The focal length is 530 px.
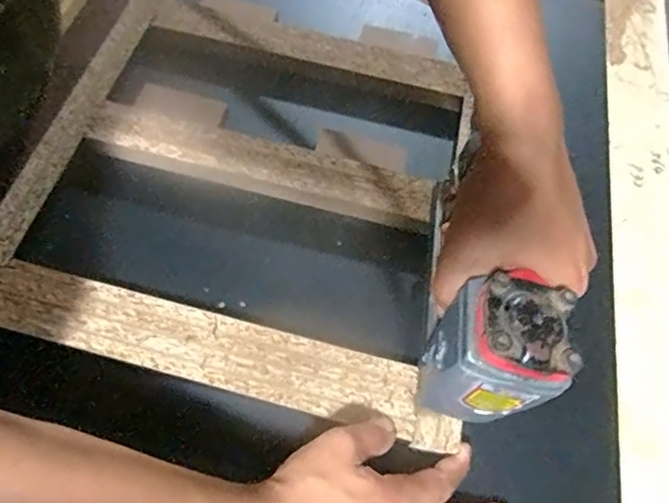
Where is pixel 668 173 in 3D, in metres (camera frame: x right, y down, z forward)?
(0.324, -0.076, 0.542)

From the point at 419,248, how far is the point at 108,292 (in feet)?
0.797

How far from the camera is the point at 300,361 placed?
1.216 ft

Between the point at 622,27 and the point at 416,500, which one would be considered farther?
the point at 622,27

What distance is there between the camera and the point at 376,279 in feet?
1.425

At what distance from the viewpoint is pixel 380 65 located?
1.711 ft

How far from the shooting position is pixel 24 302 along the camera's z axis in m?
0.369

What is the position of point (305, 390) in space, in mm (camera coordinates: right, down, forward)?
(-20, 94, 362)

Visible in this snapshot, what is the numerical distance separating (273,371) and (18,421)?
6.25 inches

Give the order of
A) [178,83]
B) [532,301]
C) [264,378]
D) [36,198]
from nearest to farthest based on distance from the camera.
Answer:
[532,301] → [264,378] → [36,198] → [178,83]

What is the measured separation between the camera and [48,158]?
0.430 metres

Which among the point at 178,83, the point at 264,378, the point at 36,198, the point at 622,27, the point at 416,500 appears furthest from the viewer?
the point at 622,27

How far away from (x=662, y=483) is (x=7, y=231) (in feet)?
1.721

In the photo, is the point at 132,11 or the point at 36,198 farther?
the point at 132,11

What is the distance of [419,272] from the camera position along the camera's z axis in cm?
43.3

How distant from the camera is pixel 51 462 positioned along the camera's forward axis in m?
0.243

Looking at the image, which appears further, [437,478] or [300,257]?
[300,257]

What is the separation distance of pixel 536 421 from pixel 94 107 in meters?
0.443

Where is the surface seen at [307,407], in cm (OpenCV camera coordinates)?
(-1.8, 10.5, 35.7)

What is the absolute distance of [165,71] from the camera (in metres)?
0.502

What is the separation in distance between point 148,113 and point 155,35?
104 mm

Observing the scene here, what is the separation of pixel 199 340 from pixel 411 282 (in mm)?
172

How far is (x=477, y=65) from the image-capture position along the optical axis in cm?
27.0
